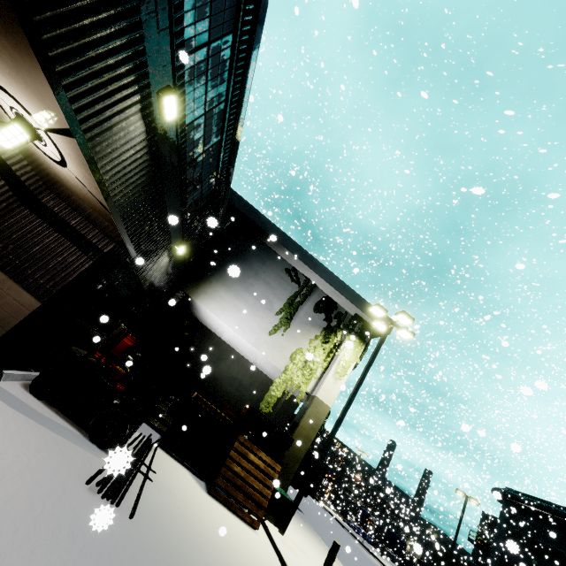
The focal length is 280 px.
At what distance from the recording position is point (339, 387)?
14203 millimetres

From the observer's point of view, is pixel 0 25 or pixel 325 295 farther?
pixel 325 295

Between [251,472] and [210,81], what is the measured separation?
11232 mm

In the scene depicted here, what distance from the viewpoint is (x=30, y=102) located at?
3.35 m

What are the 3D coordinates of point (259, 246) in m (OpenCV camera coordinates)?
(-1.32, -2.06, 15.90)

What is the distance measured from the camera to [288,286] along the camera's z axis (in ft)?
51.4

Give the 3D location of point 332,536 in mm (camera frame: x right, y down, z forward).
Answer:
(3788, 19207, 21453)

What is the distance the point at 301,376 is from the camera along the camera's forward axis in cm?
1425

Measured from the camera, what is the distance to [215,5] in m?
4.57

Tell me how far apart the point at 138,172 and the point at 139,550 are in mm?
6297

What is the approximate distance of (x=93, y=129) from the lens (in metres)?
4.10

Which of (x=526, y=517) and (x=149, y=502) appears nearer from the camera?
(x=149, y=502)

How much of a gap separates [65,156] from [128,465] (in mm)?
4252

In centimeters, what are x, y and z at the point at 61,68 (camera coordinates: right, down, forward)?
(-253, -245, 323)

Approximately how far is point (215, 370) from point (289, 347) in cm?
533

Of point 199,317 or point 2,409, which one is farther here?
point 199,317

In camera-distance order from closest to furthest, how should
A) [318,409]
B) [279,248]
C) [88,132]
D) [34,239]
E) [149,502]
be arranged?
[88,132], [149,502], [34,239], [318,409], [279,248]

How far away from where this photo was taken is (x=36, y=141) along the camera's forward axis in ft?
14.4

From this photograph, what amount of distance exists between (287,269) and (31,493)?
1326cm

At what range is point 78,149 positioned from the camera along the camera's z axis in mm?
3561

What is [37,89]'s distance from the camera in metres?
2.99

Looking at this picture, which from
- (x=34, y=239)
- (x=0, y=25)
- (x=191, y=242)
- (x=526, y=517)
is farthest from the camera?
(x=526, y=517)

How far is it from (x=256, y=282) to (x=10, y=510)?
12.4 meters
